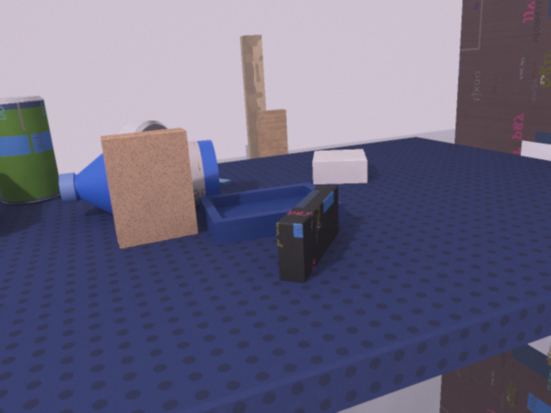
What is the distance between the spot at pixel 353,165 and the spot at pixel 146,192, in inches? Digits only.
10.1

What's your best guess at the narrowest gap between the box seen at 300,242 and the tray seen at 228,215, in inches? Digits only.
0.3

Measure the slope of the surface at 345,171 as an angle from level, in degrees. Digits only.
90

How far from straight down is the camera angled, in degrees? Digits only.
73

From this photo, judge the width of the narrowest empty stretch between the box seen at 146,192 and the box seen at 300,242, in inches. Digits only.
4.1

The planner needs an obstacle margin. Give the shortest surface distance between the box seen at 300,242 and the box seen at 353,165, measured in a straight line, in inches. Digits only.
6.4

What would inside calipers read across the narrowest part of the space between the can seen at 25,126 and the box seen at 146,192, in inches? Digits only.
7.8

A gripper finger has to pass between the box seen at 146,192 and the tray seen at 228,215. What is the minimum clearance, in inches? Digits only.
0.4

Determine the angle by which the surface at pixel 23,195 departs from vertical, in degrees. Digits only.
0

